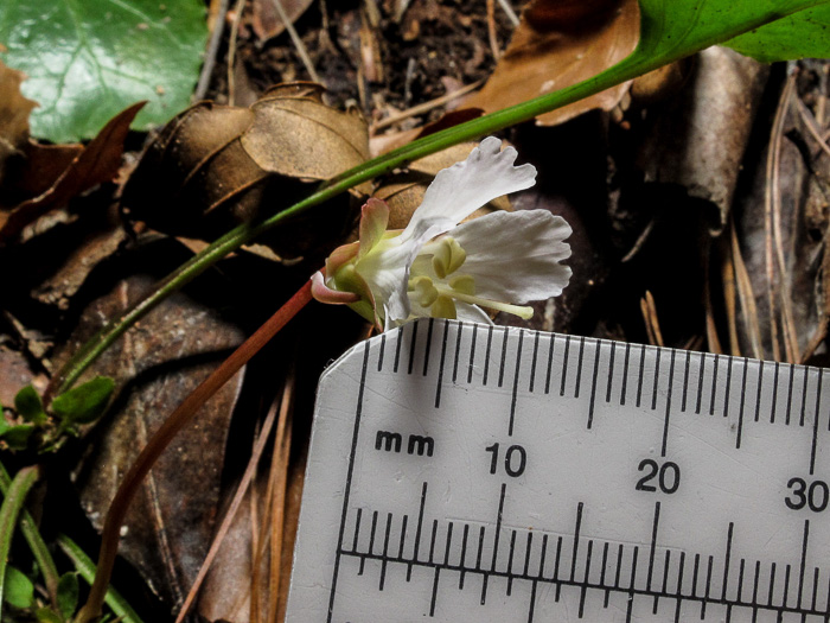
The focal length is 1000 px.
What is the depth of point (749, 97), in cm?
8.2
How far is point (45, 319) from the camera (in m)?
0.082
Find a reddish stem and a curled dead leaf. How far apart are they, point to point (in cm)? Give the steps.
Reddish stem: pixel (165, 442), depth ≈ 6.5 cm
Curled dead leaf: pixel (248, 169), depth ≈ 7.4 cm
Gap in the image plane ≈ 2.0 cm
Depth gap = 7.4 − 6.5 = 0.9 cm
Total distance = √(gap in the image plane² + depth gap²) = √(2.0² + 0.9²) = 2.2 cm
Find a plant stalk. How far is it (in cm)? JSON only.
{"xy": [321, 197], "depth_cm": 7.2}
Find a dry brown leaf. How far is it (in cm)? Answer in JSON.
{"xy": [145, 408], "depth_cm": 7.7}
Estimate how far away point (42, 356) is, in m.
0.081
